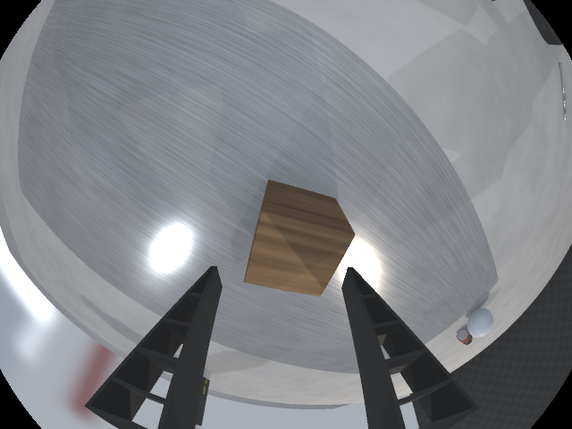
Q: I wonder if the battery seen at (464, 336) is further away from the camera than point (399, 306).
A: Yes
Q: Looking at this photo, what's the depth of the ball seen at (480, 323) (centimetres)? No need to be exact. Use a full sentence.
A: The distance between the lens and the ball seen at (480, 323) is 15 cm.
Q: Can you measure the block seen at (298, 240) to the battery seen at (464, 336) (centimetres)? No need to be exact. Use a full sentence.
A: The segment joining the block seen at (298, 240) and the battery seen at (464, 336) has a length of 35 cm.
Q: How distant is point (399, 306) from the ball seen at (480, 323) (centimetres)? No need to be exact. Use a full sentence.
A: As the crow flies, the ball seen at (480, 323) to point (399, 306) is 17 cm.
